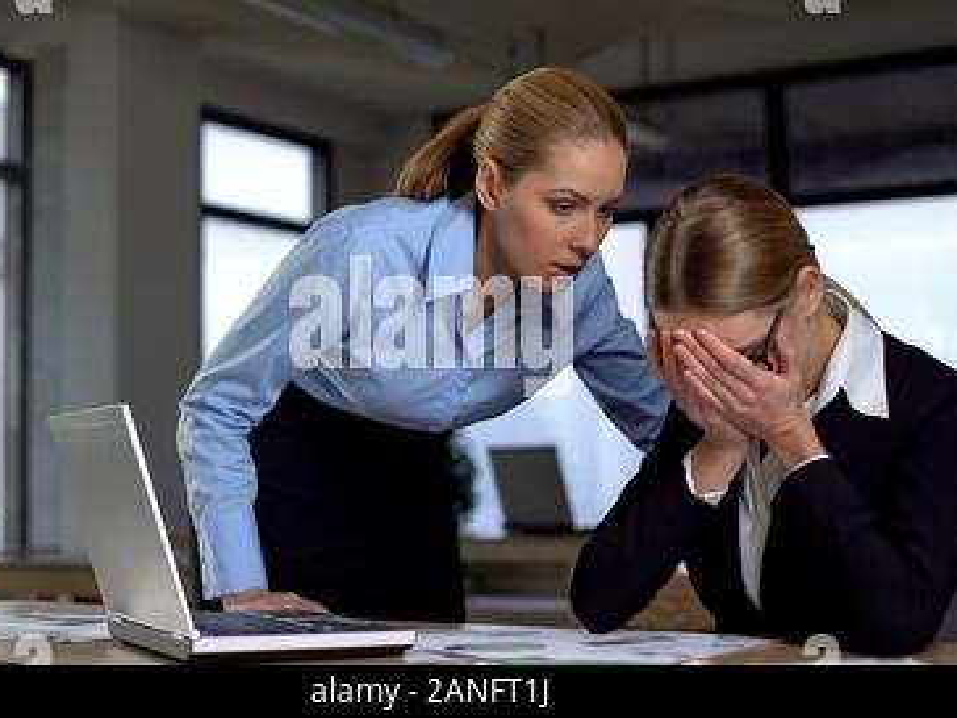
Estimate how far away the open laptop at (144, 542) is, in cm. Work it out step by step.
Edges: (58, 414), (359, 650)
Actual span ≈ 35.5 cm
Span in the image = √((359 − 58)² + (650 − 414)²) = 382 px
Focal length ≈ 1620 px
Depth = focal length × actual span / span in the image = 1620 × 35.5 / 382 = 150.5 cm
